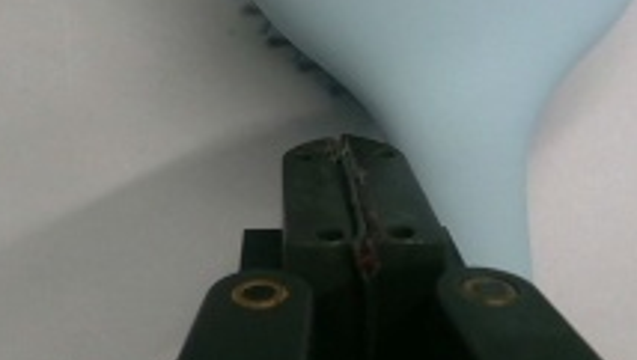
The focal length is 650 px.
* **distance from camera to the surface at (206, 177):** 11.8 centimetres
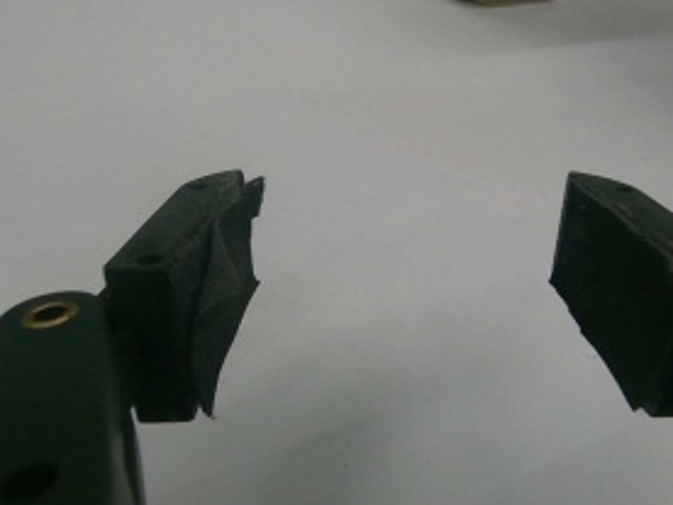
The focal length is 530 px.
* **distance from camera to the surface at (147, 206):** 17.6 centimetres
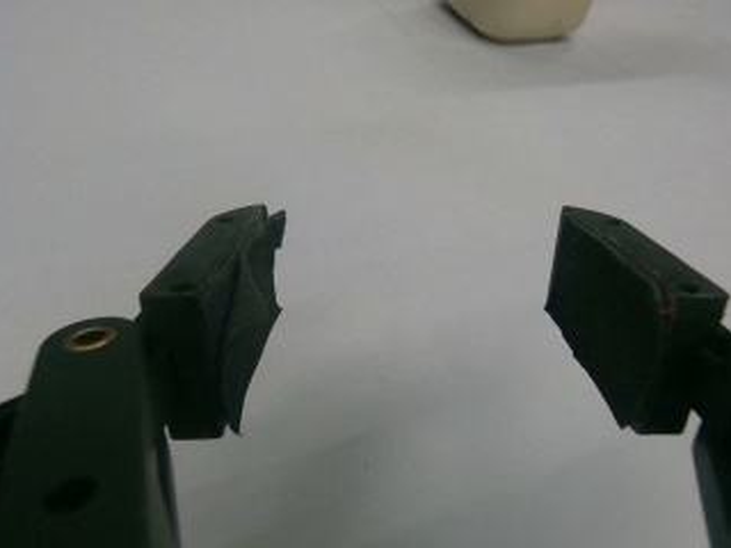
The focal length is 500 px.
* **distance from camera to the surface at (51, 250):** 16.2 centimetres
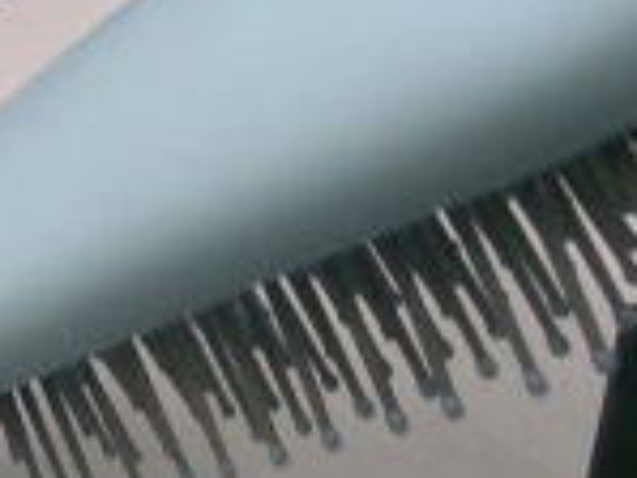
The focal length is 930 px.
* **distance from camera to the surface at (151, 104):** 9.0 centimetres
